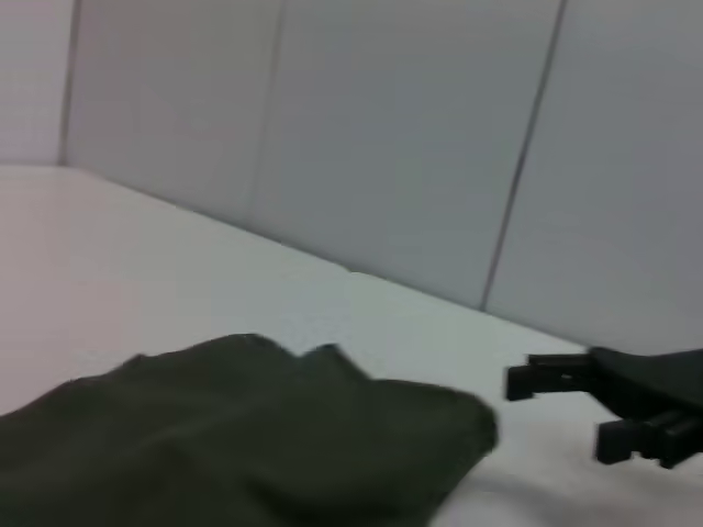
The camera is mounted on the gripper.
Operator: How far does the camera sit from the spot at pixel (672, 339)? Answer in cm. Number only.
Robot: 78.3
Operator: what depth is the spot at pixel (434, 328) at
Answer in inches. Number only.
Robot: 29.7
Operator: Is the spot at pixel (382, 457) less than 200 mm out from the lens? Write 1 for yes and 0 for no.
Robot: 0
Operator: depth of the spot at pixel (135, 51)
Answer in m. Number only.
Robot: 1.089
